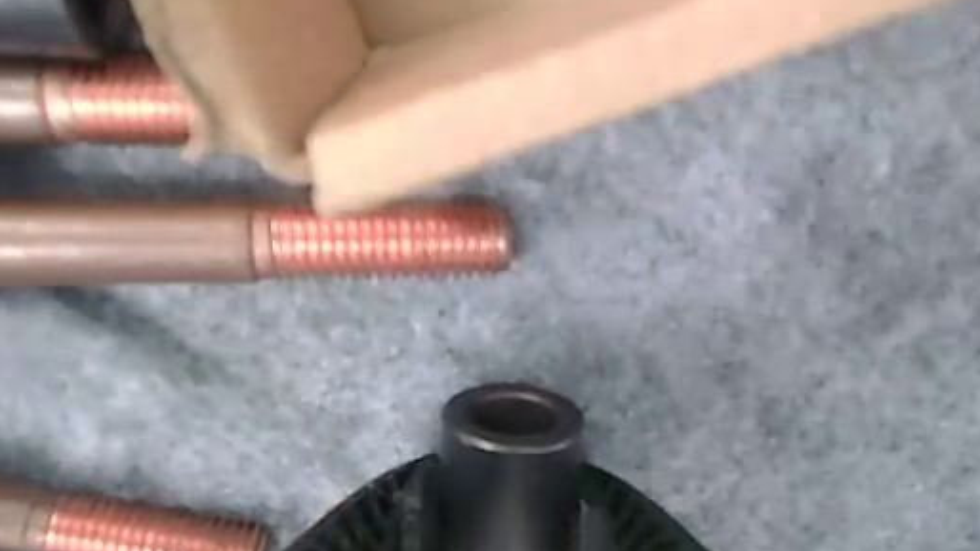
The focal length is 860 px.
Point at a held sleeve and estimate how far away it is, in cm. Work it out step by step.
Location: (504, 550)
Endpoints: (439, 519), (602, 534)
Apparent size = sqrt((602 - 439)^2 + (534 - 519)^2) = 164 px
Physical size: about 2.1 cm
Depth = focal length * physical size / apparent size = 860 * 2.1 / 164 = 11.0 cm
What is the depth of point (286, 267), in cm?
10.3
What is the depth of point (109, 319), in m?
0.112
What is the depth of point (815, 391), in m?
0.119
